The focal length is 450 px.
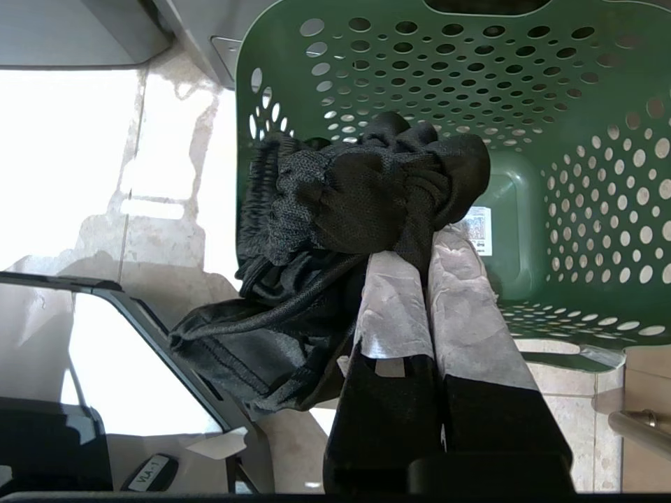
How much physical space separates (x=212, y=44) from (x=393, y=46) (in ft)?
0.777

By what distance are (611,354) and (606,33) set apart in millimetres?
270

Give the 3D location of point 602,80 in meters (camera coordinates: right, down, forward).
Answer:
(0.261, -0.167, 0.421)

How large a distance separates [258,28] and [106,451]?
0.357 meters

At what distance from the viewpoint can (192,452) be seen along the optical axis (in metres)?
0.391

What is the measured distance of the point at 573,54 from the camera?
397 mm

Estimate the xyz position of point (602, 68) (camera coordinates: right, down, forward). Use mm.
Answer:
(252, -174, 408)

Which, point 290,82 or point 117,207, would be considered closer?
point 290,82

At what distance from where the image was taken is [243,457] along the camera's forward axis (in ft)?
1.356

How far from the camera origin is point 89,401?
0.391 meters

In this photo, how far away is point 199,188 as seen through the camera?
651mm

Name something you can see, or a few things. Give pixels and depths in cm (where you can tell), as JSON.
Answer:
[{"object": "green perforated laundry basket", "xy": [632, 175], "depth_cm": 43.2}, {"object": "black mesh garment", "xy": [351, 202]}]

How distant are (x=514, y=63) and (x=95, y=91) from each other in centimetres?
56.7

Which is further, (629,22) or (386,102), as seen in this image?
(386,102)

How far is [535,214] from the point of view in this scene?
60.9 centimetres

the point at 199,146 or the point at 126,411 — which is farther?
the point at 199,146

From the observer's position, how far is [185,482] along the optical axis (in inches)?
15.43

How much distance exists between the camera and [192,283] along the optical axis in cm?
63.7
